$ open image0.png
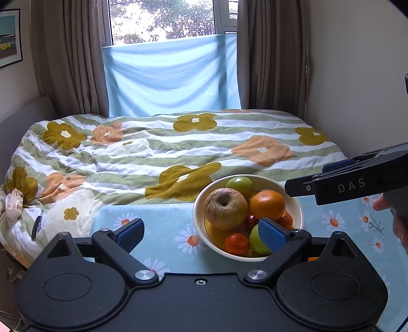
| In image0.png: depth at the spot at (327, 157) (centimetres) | 75.4 |
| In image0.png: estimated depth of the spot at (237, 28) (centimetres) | 104.5 |
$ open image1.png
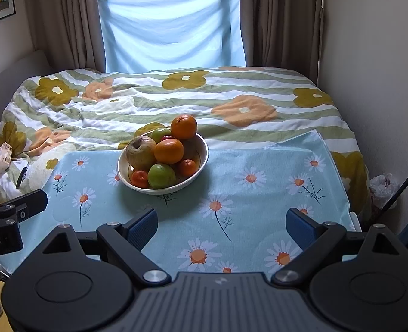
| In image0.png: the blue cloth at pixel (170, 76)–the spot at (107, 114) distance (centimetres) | 64.5 |
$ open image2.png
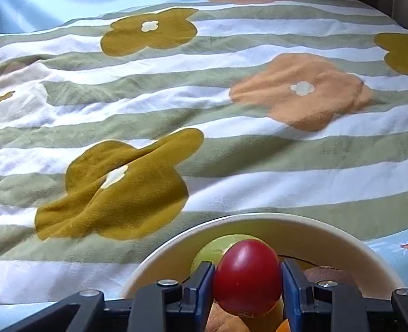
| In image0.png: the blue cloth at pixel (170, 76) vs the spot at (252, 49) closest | spot at (252, 49) |
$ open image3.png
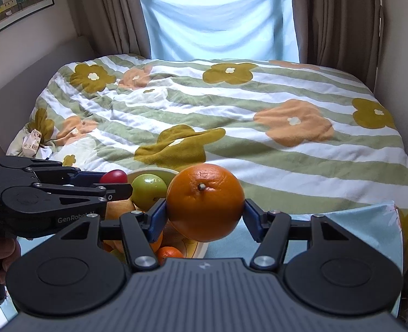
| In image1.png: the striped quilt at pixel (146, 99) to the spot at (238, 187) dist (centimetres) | 87.8 |
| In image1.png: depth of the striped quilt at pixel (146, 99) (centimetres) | 112.6 |
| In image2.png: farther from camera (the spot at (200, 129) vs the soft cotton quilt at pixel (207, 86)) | soft cotton quilt at pixel (207, 86) |
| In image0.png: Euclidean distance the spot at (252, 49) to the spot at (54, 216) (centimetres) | 159.1 |
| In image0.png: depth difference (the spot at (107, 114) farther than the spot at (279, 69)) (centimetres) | 27.2 |
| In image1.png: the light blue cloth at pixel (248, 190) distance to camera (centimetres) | 42.9 |
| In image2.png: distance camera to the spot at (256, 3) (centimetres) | 101.9 |
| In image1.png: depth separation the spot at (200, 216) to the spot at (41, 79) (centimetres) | 72.3 |
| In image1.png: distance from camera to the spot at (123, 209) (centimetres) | 41.8 |
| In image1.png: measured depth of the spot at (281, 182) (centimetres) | 43.1 |
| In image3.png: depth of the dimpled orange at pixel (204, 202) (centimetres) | 11.9 |
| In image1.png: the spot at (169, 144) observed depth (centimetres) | 42.7 |
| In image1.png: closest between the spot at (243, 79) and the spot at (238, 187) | spot at (238, 187) |
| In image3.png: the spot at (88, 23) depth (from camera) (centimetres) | 115.0 |
